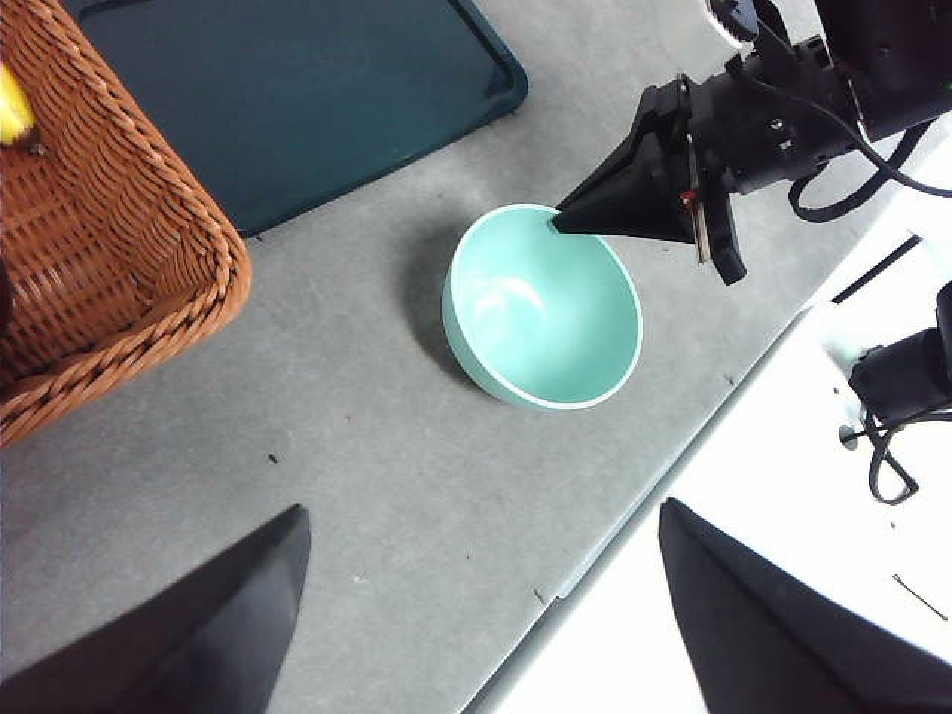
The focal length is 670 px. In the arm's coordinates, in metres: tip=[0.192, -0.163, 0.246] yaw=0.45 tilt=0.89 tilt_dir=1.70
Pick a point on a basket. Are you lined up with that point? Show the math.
Basket: pixel (119, 253)
Spot straight below the gripper: (310, 630)
Gap right in the picture ≈ -0.112 m
Gap up in the picture ≈ 0.162 m
Picture right, in the arm's axes = (cos(yaw), sin(yaw)) = (cos(0.45), sin(0.45)) = (0.900, 0.435)
Picture up, in the arm's axes = (-sin(yaw), cos(yaw)) = (-0.435, 0.900)
Move = gap right × picture right + gap up × picture up = -0.112 × (0.900, 0.435) + 0.162 × (-0.435, 0.900) = (-0.171, 0.097) m
New position = tip + move = (0.192, -0.163) + (-0.171, 0.097) = (0.021, -0.066) m
Distance to move = √((-0.171)² + 0.097²) = 0.197 m
Lined up (within 0.02 m)? 0.197 ≥ 0.02, so no
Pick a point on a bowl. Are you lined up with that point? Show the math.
Bowl: pixel (542, 305)
Spot straight below the gripper: (310, 630)
Gap right in the picture ≈ 0.122 m
Gap up in the picture ≈ 0.195 m
Picture right, in the arm's axes = (cos(yaw), sin(yaw)) = (cos(0.45), sin(0.45)) = (0.900, 0.435)
Picture up, in the arm's axes = (-sin(yaw), cos(yaw)) = (-0.435, 0.900)
Move = gap right × picture right + gap up × picture up = 0.122 × (0.900, 0.435) + 0.195 × (-0.435, 0.900) = (0.025, 0.229) m
New position = tip + move = (0.192, -0.163) + (0.025, 0.229) = (0.217, 0.066) m
Distance to move = √(0.025² + 0.229²) = 0.230 m
Lined up (within 0.02 m)? 0.230 ≥ 0.02, so no
